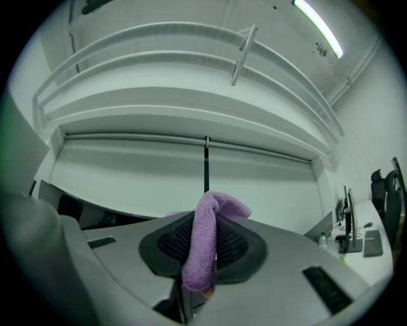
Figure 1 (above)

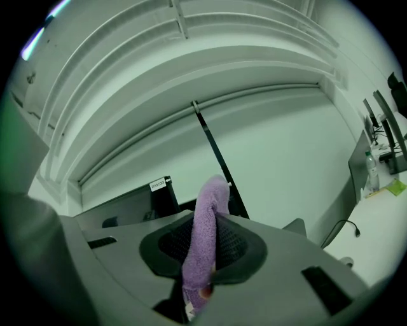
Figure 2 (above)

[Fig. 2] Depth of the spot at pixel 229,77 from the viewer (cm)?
53.7 cm

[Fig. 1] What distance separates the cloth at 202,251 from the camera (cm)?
7.4 cm

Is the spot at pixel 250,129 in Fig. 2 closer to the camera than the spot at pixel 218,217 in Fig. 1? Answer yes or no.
no

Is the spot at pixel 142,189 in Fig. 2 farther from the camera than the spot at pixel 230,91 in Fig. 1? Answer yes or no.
no

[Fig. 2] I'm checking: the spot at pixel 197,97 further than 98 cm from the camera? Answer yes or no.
no

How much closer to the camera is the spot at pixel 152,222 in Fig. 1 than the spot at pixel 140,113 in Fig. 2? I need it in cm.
48.2 cm

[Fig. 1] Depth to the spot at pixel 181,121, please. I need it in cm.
65.9 cm

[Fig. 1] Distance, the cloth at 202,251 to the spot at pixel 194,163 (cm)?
67.1 cm

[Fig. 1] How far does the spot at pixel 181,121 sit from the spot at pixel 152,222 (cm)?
70.5 cm

